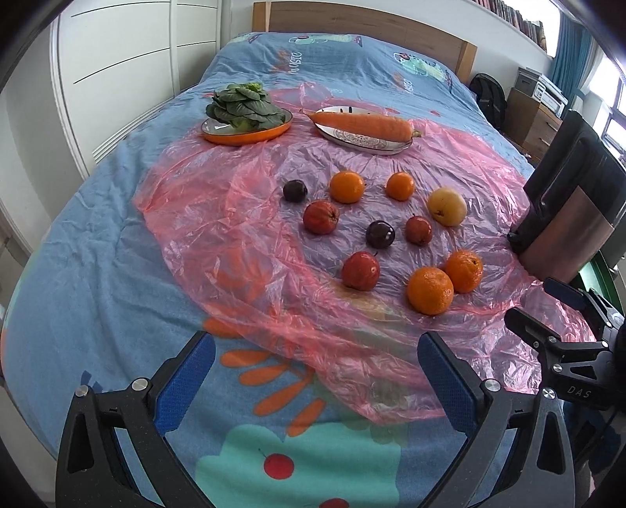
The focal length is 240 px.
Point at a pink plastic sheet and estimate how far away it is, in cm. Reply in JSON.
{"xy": [238, 247], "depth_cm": 20.2}
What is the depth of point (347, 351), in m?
0.17
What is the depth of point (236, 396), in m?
0.14
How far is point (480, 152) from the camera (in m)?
0.47
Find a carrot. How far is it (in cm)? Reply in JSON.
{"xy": [366, 124], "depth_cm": 36.2}
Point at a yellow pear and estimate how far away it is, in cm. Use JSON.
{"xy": [446, 205], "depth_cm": 25.6}
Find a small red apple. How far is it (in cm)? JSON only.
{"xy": [362, 269], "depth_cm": 20.0}
